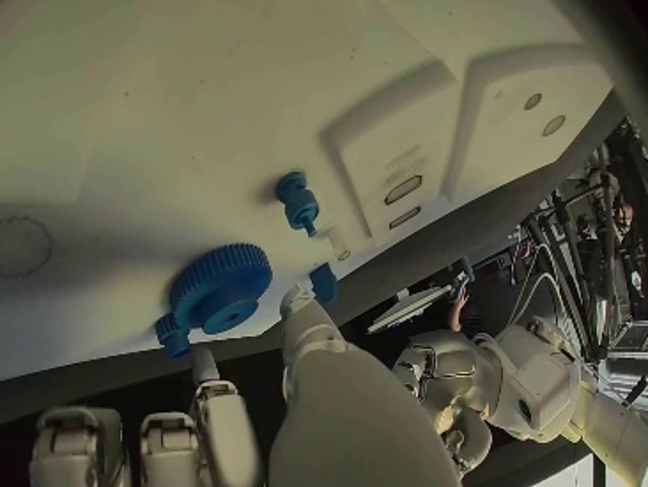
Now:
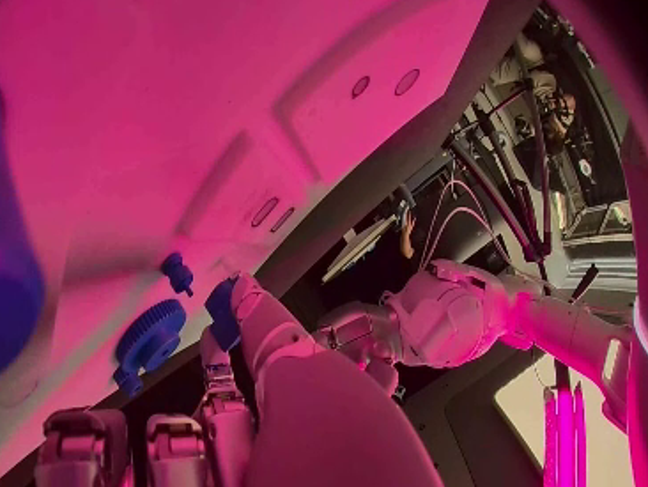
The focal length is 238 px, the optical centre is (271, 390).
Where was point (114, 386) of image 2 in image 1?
[153, 340]
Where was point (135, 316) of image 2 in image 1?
[215, 242]
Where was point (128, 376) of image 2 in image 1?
[177, 330]
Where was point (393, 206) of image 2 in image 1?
[450, 277]
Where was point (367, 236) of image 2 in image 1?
[418, 299]
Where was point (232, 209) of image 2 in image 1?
[389, 155]
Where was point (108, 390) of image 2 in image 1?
[142, 344]
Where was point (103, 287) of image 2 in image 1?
[203, 143]
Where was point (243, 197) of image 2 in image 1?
[405, 146]
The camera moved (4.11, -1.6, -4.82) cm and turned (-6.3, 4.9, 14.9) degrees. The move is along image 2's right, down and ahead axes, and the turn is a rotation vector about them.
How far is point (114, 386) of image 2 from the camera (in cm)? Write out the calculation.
In image 1: (153, 340)
Lens distortion: too large to triangulate
Depth ~ 19.4 cm
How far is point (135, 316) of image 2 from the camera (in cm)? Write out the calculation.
In image 1: (215, 242)
Lens distortion: too large to triangulate
Depth ~ 13.9 cm
